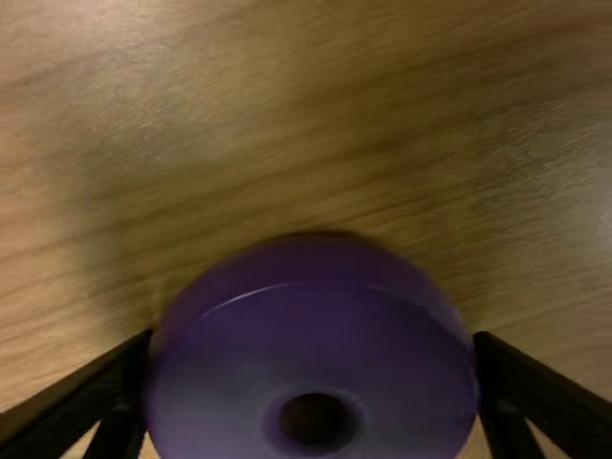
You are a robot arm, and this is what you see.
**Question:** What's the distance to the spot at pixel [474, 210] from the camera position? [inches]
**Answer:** It's 3.3 inches away.

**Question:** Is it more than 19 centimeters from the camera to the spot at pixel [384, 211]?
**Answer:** no

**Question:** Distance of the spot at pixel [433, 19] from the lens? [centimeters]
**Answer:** Its depth is about 6.9 centimeters.

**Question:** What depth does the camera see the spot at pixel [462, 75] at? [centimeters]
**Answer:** Somewhere near 7.3 centimeters.

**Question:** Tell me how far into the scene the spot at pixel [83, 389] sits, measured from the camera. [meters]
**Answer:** Close to 0.064 meters.

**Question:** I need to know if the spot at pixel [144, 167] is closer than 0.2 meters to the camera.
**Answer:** yes

